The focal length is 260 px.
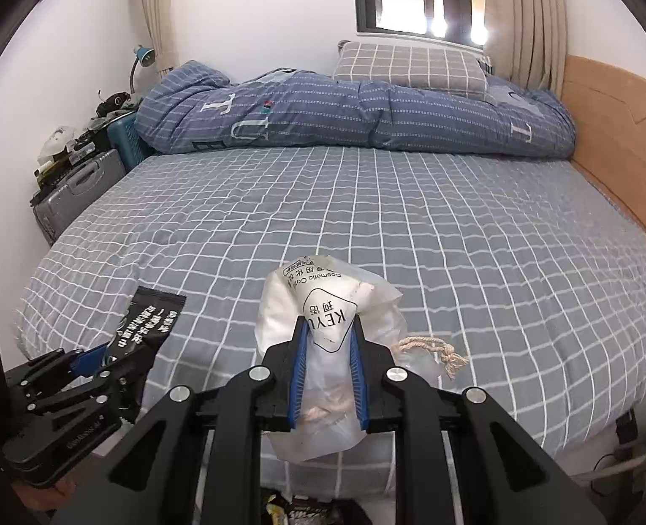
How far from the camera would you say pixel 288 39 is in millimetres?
903

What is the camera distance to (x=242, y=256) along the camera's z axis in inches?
15.80

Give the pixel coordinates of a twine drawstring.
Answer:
(434, 351)

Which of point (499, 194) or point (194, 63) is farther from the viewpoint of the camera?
point (194, 63)

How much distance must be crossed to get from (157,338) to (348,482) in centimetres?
20.9

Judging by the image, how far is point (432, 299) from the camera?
315 millimetres

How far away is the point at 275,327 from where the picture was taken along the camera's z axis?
0.384ft

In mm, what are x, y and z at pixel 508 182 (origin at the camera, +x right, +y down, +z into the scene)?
(558, -242, 610)

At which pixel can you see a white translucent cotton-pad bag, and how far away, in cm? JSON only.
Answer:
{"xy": [324, 298], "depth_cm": 12.3}

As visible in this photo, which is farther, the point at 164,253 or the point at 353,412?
the point at 164,253

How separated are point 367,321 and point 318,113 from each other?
77.6 cm

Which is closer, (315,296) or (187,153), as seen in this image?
(315,296)

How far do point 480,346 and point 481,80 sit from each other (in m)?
0.936

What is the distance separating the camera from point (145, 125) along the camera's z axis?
2.669 ft

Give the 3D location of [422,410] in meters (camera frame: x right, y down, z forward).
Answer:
(0.026, 0.039, 0.057)

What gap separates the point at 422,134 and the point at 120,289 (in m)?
0.882

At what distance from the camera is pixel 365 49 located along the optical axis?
0.826m

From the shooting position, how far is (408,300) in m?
0.318

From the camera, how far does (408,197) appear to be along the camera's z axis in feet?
1.725
